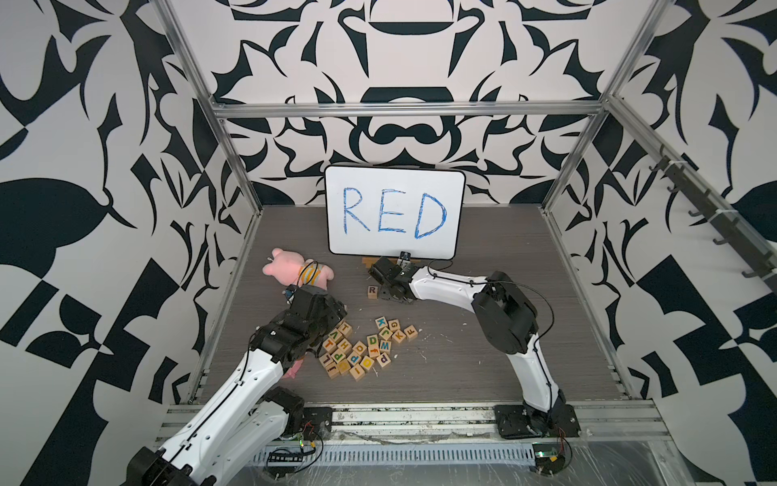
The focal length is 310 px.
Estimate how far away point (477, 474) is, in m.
0.694
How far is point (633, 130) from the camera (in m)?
0.811
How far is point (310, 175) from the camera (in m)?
1.136
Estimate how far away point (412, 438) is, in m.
0.743
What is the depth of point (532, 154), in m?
1.095
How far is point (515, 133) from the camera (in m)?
1.035
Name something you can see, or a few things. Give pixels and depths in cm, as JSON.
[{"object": "pink plush bear toy", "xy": [286, 265], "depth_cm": 95.7}, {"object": "wooden block teal K", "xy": [381, 322], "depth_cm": 89.8}, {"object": "wooden block purple P", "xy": [383, 359], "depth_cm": 83.0}, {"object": "wooden block letter J", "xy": [385, 333], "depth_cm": 87.7}, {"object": "wooden block brown K", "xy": [399, 335], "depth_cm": 87.2}, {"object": "wooden block letter D", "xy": [373, 341], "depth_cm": 86.2}]
